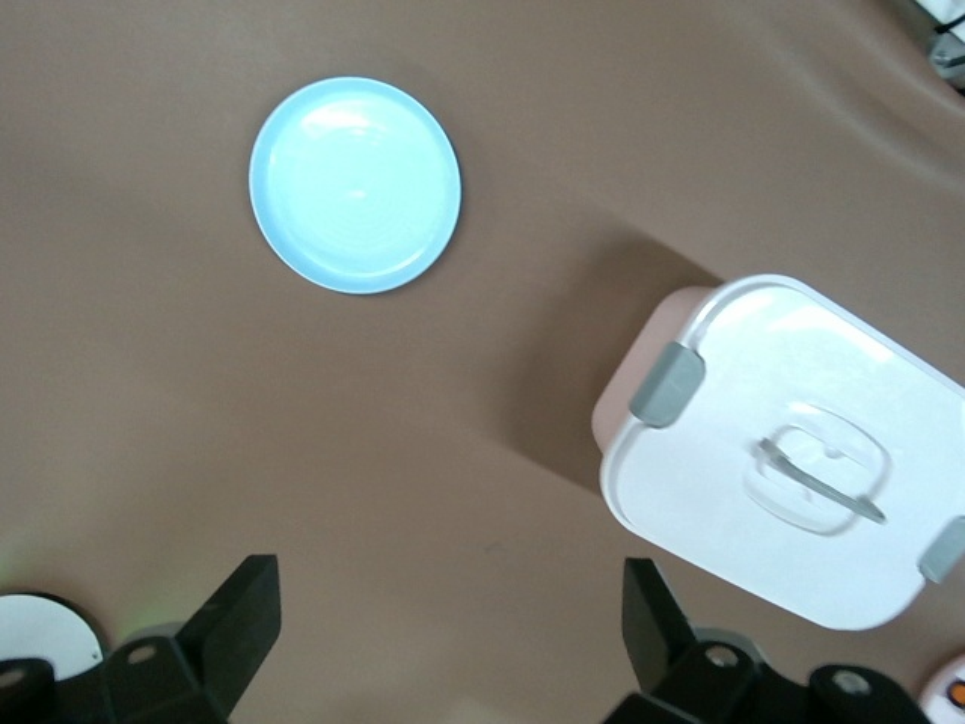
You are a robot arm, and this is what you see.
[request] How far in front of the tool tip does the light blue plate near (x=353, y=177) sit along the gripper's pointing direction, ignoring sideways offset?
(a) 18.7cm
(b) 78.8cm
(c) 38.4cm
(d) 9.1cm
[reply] (c) 38.4cm
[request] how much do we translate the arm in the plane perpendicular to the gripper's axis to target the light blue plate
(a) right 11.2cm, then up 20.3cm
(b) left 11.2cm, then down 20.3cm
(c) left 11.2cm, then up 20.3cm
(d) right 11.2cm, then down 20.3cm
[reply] (c) left 11.2cm, then up 20.3cm
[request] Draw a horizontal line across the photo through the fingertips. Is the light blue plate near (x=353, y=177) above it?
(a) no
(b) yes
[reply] (b) yes
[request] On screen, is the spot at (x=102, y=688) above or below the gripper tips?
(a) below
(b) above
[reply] (a) below
